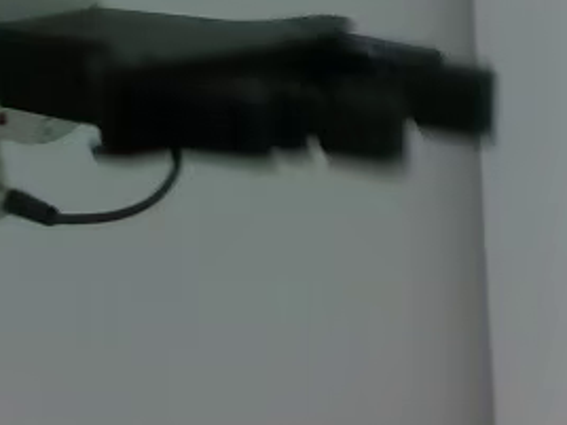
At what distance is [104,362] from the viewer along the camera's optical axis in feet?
2.758

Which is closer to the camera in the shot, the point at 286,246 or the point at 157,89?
the point at 157,89

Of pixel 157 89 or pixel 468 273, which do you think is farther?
pixel 468 273

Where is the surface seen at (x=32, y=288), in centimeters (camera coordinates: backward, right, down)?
(-81.8, -16.1, 5.0)

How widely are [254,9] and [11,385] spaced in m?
0.294

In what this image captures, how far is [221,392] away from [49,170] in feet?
0.625

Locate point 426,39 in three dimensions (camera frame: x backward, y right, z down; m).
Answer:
(-0.897, 0.099, -0.120)

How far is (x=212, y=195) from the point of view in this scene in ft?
2.807

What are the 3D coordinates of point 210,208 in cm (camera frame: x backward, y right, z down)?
(-85.6, -4.8, -0.3)

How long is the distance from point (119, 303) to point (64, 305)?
3.7 cm

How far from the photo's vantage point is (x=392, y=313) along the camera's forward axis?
0.910 meters

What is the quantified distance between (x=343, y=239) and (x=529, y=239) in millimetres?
121

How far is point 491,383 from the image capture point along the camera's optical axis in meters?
0.938

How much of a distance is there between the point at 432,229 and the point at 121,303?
22.7 cm

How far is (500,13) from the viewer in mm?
870

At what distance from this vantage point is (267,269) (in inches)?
34.44

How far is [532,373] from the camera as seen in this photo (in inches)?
34.80

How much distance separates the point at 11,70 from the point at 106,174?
419 millimetres

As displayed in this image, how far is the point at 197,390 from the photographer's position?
34.06 inches

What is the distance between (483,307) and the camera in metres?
0.935
